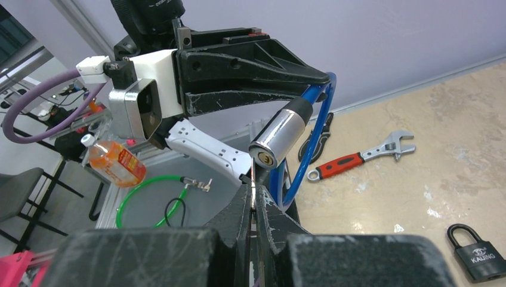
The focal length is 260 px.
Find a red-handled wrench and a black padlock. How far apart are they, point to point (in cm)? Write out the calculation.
Red-handled wrench: pixel (391, 147), depth ≈ 58.1 cm
Black padlock: pixel (480, 259), depth ≈ 39.0 cm
Difference across the image ≈ 17.4 cm
Depth difference = 58.1 − 39.0 = 19.1 cm
Distance = √(difference across the image² + depth difference²) = √(17.4² + 19.1²) = 25.8 cm
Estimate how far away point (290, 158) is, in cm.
68.1
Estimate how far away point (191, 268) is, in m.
0.030
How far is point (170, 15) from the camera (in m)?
0.259
